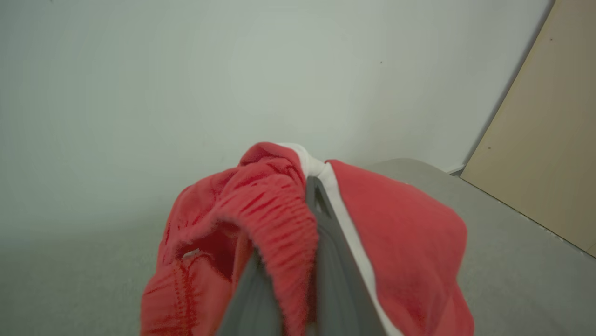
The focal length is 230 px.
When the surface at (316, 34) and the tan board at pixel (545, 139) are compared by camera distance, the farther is the tan board at pixel (545, 139).
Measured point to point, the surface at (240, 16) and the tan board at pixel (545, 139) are 119.3cm apart.
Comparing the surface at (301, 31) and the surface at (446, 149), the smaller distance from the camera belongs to the surface at (301, 31).
